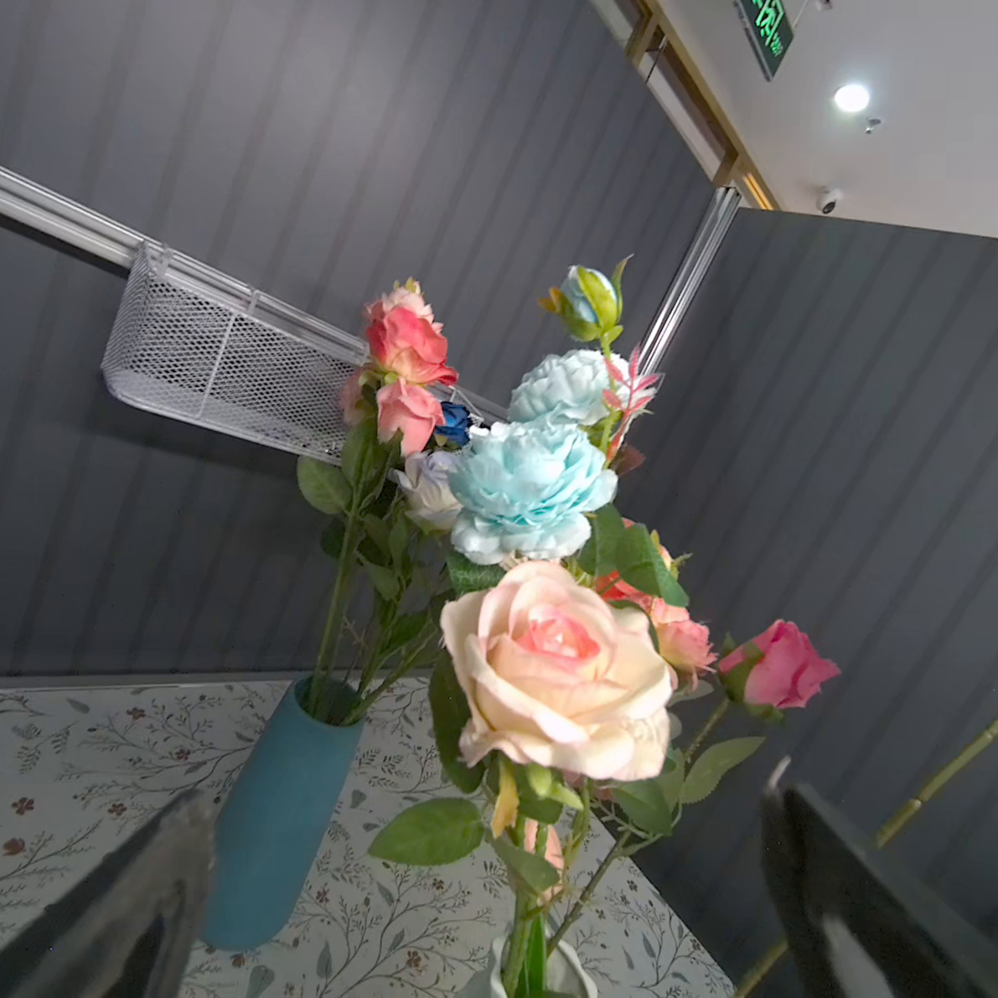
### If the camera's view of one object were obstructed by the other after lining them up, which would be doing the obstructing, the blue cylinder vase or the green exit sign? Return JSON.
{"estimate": "the blue cylinder vase"}

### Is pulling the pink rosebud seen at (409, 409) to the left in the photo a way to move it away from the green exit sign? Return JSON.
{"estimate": "yes"}

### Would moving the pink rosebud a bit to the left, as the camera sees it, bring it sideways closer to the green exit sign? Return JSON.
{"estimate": "no"}

